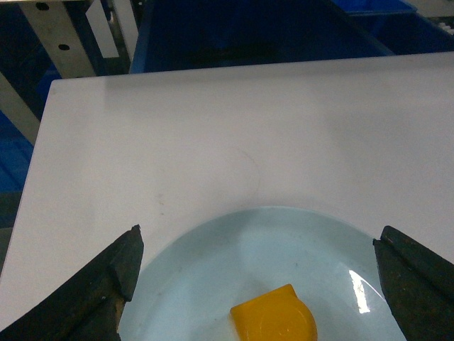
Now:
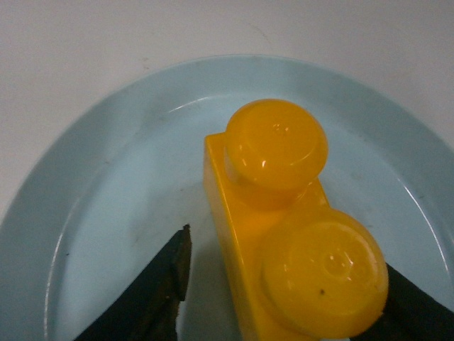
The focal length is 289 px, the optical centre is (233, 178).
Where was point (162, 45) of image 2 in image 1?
[167, 182]
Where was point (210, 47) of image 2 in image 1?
[205, 177]
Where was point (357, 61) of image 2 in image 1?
[325, 172]
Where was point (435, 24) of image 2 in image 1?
[386, 127]
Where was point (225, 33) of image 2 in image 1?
[217, 162]
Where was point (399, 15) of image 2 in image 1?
[357, 122]
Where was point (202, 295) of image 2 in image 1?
out of view
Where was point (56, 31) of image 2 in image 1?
[85, 180]
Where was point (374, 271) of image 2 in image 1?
on the gripper
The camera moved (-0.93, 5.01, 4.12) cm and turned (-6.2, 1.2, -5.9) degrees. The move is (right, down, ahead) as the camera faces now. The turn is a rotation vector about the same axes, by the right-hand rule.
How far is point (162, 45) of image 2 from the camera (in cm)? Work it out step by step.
Match in image 1: (167, 182)
Lens distortion: small
Corrected for the turn = (167, 182) rotated by (6.2, -1.2, 5.9) degrees = (162, 143)
Parallax in y = 143 - 45 = 98 px
Pixels from centre = 143 - 178 = -35 px
Depth = (focal length * move down - pixels from centre * move ahead) / parallax = (289 * 5.01 - (-35) * 4.12) / 98 = (1447.89 - (-144.2)) / 98 = 1592.09 / 98 = 16.2 cm
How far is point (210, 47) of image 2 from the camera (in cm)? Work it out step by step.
Match in image 1: (205, 177)
Lens distortion: small
Corrected for the turn = (205, 177) rotated by (6.2, -1.2, 5.9) degrees = (201, 142)
Parallax in y = 142 - 47 = 95 px
Pixels from centre = 142 - 178 = -36 px
Depth = (focal length * move down - pixels from centre * move ahead) / parallax = (289 * 5.01 - (-36) * 4.12) / 95 = (1447.89 - (-148.32)) / 95 = 1596.21 / 95 = 16.8 cm
